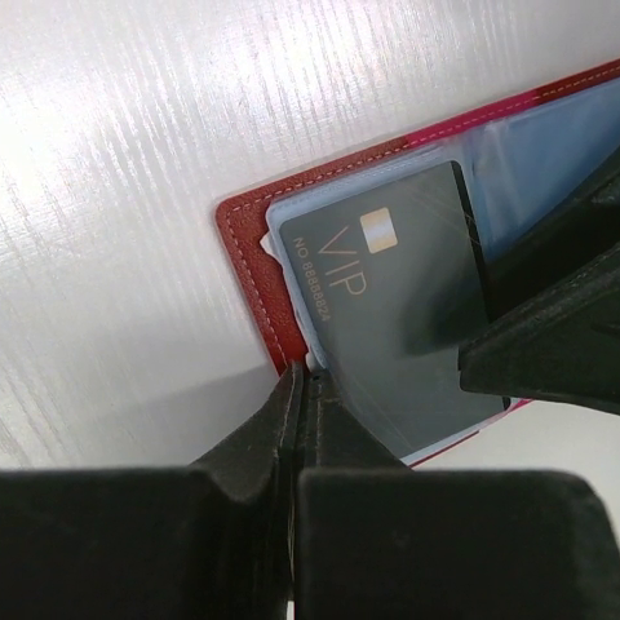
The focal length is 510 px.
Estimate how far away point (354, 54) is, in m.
0.134
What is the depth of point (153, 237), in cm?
12.9
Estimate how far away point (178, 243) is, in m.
0.131
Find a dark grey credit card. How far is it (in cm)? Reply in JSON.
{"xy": [381, 258], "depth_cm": 14.2}
